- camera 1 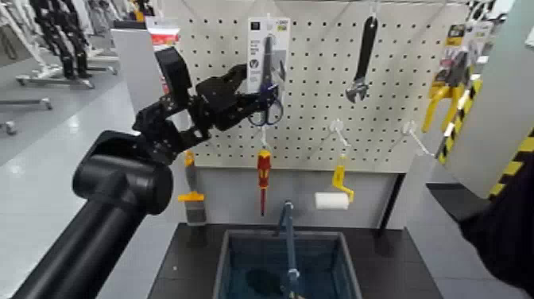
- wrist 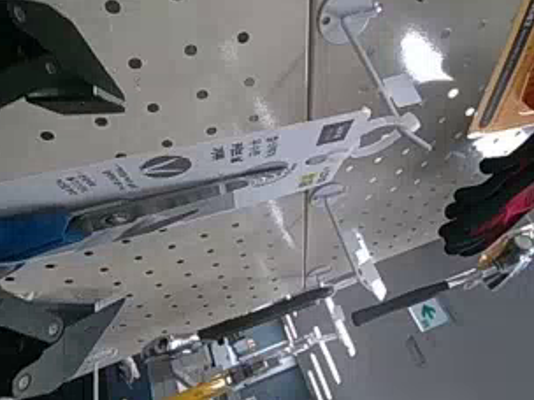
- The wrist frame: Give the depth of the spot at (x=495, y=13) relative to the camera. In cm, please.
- 25 centimeters
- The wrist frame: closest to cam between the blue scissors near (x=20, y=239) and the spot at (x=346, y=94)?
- the blue scissors near (x=20, y=239)
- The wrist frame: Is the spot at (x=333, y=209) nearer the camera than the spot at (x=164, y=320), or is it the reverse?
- the spot at (x=333, y=209)
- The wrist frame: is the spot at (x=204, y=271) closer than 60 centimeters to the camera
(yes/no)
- yes
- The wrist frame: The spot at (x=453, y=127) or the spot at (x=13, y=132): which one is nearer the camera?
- the spot at (x=13, y=132)
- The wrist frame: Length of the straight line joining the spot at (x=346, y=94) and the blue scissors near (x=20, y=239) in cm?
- 21 centimeters
